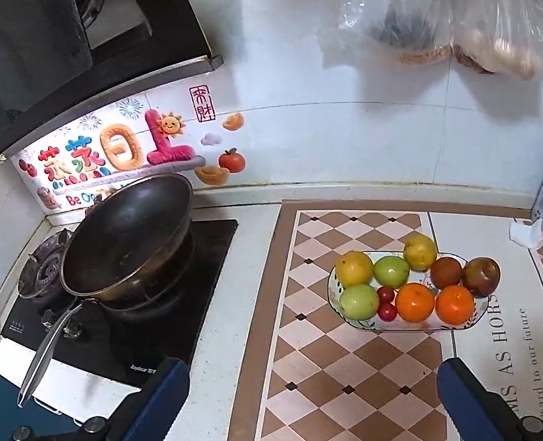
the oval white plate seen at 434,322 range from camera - 404 millimetres
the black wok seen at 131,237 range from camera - 629 millimetres
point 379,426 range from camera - 320 millimetres
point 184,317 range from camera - 521 millimetres
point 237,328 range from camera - 489 millimetres
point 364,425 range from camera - 326 millimetres
